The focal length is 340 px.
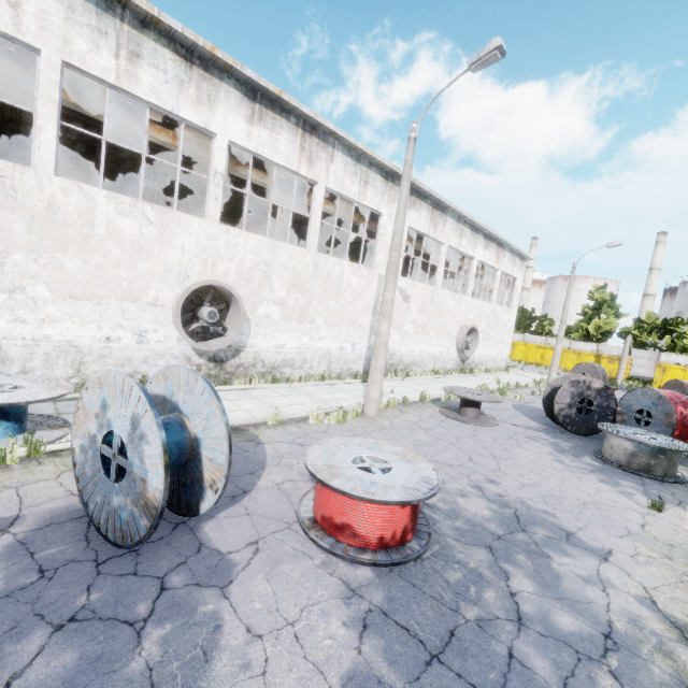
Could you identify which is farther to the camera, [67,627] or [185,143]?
[185,143]

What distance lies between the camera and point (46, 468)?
5.52 meters

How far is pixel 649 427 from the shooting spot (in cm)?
1132

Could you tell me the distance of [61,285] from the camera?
8.66 m

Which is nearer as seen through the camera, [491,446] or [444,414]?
[491,446]

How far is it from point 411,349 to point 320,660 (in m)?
17.3

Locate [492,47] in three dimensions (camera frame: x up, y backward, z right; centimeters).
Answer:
(728, -846, 366)

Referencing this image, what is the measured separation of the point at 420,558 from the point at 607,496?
18.0 ft

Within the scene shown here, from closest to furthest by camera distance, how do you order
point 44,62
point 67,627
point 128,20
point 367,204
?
1. point 67,627
2. point 44,62
3. point 128,20
4. point 367,204

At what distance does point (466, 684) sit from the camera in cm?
308

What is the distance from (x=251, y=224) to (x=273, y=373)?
2208 centimetres

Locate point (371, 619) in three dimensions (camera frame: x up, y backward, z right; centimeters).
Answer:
(-288, -360, 29)

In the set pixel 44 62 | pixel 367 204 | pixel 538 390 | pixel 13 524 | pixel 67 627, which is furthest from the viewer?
pixel 538 390

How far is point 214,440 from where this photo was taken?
4.41m

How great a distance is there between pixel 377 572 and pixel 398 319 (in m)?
15.0

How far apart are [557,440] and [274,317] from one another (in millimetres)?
10632

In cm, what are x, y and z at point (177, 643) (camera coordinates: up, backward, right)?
(-268, -308, -149)

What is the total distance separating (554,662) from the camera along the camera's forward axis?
340 centimetres

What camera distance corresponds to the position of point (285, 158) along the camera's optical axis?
12359 mm

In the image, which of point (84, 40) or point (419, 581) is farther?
point (84, 40)

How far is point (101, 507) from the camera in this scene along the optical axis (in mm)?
4219

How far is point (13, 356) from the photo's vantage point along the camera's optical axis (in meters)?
8.27

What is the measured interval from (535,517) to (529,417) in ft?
28.7
